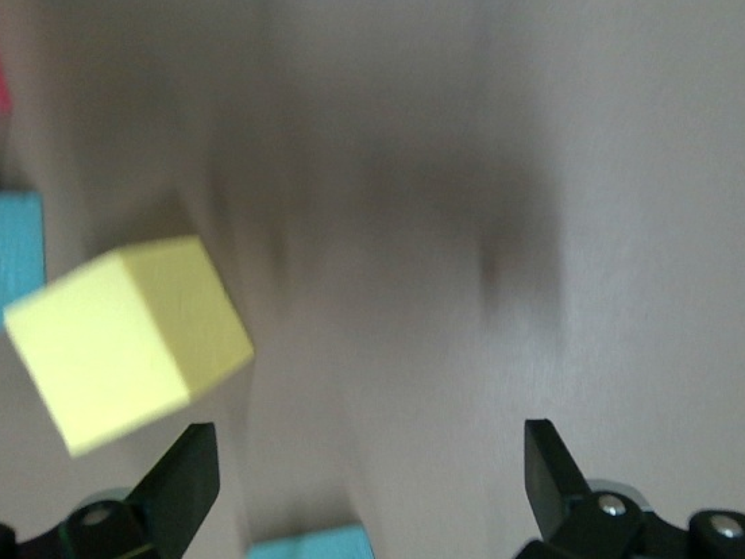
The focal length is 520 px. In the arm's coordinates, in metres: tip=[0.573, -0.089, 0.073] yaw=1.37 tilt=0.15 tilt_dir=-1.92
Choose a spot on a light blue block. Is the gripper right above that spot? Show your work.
Light blue block: pixel (6, 218)
Spot straight below the gripper: (406, 351)
Offset right in the image ≈ -0.187 m
Offset up in the image ≈ 0.062 m
Image right, in the arm's axes = (cos(yaw), sin(yaw)) = (cos(1.37), sin(1.37)) = (0.199, 0.980)
Image up, in the arm's axes = (-sin(yaw), cos(yaw)) = (-0.980, 0.199)
Move = offset right * image right + offset up * image up = -0.187 * (0.199, 0.980) + 0.062 * (-0.980, 0.199) = (-0.098, -0.171) m
Goal = tip + move = (0.573, -0.089) + (-0.098, -0.171) = (0.475, -0.260) m
Length of the move = sqrt((-0.098)^2 + (-0.171)^2) = 0.197 m
Lined up (within 0.02 m)? 0.197 >= 0.02, so no
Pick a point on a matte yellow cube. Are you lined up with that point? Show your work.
Matte yellow cube: pixel (128, 336)
Spot straight below the gripper: (406, 351)
Offset right in the image ≈ -0.100 m
Offset up in the image ≈ 0.018 m
Image right, in the arm's axes = (cos(yaw), sin(yaw)) = (cos(1.37), sin(1.37)) = (0.199, 0.980)
Image up, in the arm's axes = (-sin(yaw), cos(yaw)) = (-0.980, 0.199)
Move = offset right * image right + offset up * image up = -0.100 * (0.199, 0.980) + 0.018 * (-0.980, 0.199) = (-0.038, -0.094) m
Goal = tip + move = (0.573, -0.089) + (-0.038, -0.094) = (0.535, -0.183) m
Length of the move = sqrt((-0.038)^2 + (-0.094)^2) = 0.101 m
Lined up (within 0.02 m)? 0.101 >= 0.02, so no
